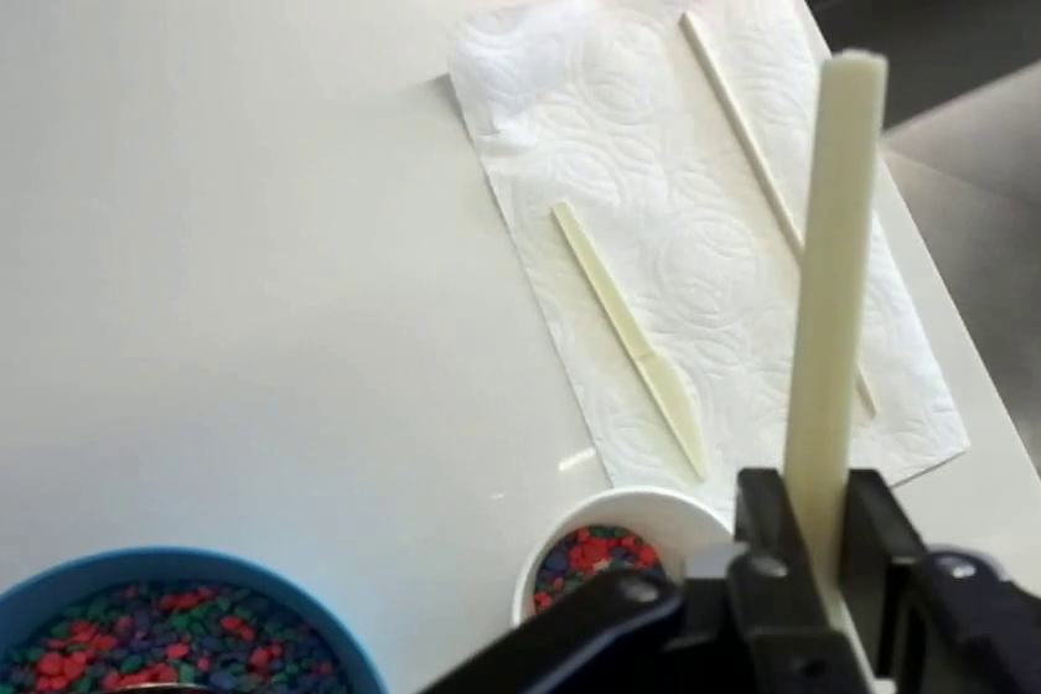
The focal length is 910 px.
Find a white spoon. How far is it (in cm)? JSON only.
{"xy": [835, 248], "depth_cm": 14.8}
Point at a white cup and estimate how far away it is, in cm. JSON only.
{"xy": [653, 502], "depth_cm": 33.3}
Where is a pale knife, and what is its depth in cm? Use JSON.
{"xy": [628, 329], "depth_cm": 43.6}
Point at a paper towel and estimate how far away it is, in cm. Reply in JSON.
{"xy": [697, 211], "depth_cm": 44.7}
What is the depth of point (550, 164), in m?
0.434
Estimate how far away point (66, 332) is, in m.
0.392
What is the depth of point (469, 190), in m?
0.428
